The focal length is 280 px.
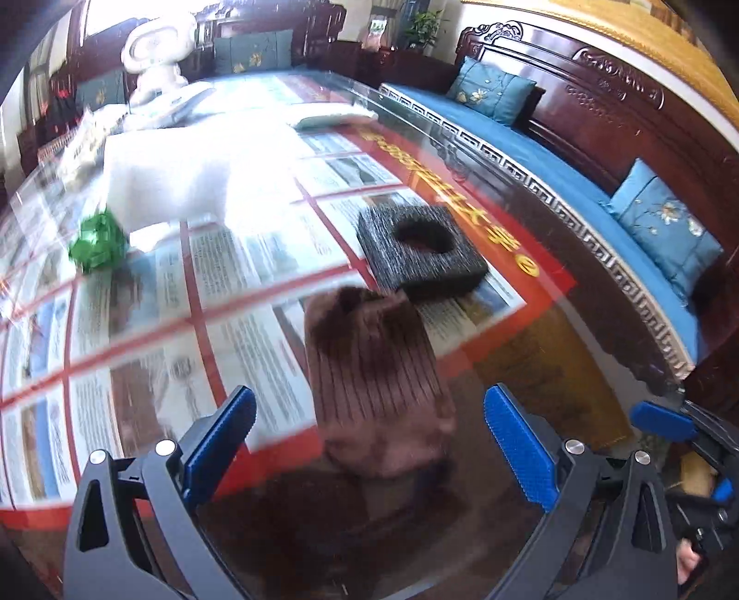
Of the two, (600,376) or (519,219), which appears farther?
(519,219)

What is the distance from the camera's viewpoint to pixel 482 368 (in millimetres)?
153

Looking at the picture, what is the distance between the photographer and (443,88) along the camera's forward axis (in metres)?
1.288

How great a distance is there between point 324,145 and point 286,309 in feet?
0.807

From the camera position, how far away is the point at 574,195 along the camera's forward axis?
69.6 centimetres

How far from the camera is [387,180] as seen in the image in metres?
0.263

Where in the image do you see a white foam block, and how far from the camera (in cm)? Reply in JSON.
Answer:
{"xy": [185, 176], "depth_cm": 12.7}

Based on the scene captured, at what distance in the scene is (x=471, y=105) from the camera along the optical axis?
46.08 inches

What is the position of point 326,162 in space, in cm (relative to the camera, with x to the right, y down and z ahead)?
(-4.7, -15.4, 26.9)

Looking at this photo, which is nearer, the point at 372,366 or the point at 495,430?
the point at 495,430

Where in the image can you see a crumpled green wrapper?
(98, 240)

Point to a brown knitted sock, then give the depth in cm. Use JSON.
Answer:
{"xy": [374, 369], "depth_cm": 12.8}

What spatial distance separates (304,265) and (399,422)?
11.1cm

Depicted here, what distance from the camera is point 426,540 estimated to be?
0.303 feet

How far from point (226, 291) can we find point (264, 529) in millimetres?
128

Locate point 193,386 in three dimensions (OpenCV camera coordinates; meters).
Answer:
(-0.086, 0.038, 0.115)

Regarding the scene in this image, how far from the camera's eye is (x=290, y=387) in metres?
0.127

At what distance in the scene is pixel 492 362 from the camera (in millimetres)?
157

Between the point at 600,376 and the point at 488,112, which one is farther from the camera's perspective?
the point at 488,112

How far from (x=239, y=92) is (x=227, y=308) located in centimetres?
67.0
